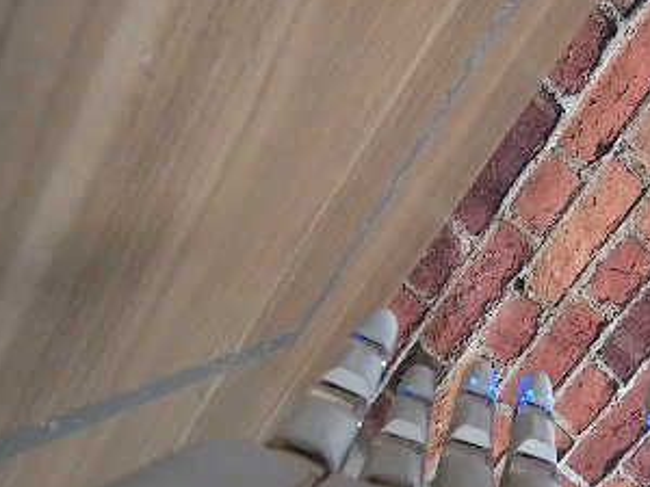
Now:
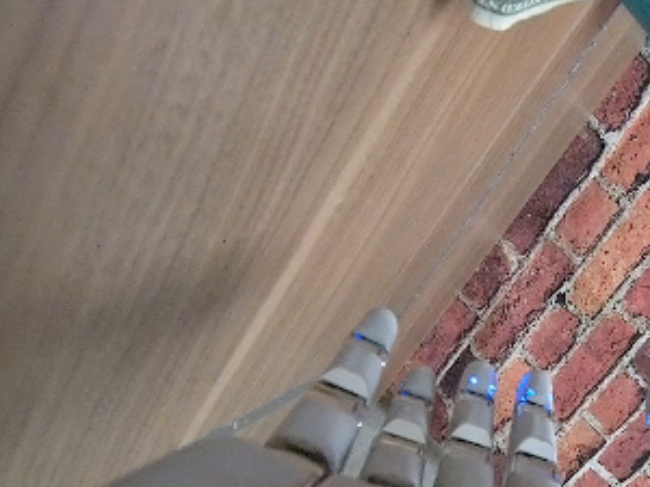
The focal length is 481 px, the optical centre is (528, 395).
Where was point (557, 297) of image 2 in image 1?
[516, 283]
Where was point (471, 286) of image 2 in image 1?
[418, 273]
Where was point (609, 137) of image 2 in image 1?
[567, 102]
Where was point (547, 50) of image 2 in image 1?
out of view
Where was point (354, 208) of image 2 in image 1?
[183, 86]
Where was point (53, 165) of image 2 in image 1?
out of view
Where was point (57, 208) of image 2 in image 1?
out of view
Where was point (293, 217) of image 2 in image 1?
[34, 55]
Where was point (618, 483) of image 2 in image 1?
out of view
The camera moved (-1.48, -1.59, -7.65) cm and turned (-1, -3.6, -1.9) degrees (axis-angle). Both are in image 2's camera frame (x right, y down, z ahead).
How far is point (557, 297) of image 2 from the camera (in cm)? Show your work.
In image 1: (516, 283)
Lens distortion: small, but non-square pixels can throw off triangulation
Depth by eye ≈ 73.7 cm
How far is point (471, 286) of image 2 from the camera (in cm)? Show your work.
In image 1: (418, 273)
Lens distortion: small, but non-square pixels can throw off triangulation
Depth by eye ≈ 74.7 cm
